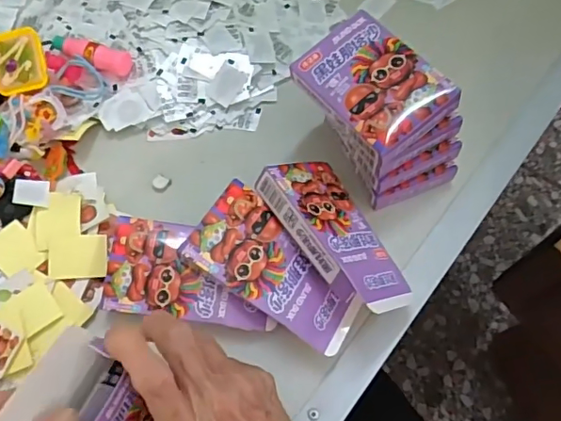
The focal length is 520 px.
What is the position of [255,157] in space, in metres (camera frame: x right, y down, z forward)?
(-0.020, -0.043, 0.423)

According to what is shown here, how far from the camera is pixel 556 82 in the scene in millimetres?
443

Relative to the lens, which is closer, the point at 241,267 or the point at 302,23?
the point at 241,267

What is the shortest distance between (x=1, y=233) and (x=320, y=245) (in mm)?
230

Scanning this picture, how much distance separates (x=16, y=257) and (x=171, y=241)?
0.364 feet

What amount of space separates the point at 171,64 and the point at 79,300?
0.201m

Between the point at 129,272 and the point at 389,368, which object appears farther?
the point at 389,368

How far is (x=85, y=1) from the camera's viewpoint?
0.462 meters

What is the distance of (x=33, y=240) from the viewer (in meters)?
0.369

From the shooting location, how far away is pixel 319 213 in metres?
0.343

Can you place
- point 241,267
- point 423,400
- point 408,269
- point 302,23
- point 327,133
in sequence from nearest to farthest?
point 241,267, point 408,269, point 327,133, point 302,23, point 423,400

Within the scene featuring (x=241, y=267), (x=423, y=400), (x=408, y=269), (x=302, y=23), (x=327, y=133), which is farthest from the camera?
(x=423, y=400)

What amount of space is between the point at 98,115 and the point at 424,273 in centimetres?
28.3

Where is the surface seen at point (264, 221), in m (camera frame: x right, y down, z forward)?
(-0.011, 0.008, 0.353)

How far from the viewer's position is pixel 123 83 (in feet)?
1.403

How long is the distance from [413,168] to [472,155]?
82mm

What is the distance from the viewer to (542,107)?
43.1 cm

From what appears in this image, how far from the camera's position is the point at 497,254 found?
1.060m

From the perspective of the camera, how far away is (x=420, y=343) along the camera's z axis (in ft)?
3.190

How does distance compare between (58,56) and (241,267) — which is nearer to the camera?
(241,267)

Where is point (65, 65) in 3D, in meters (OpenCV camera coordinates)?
(-0.178, -0.120, 0.425)

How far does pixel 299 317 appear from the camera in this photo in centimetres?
33.6

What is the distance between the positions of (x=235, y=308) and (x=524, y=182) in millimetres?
935
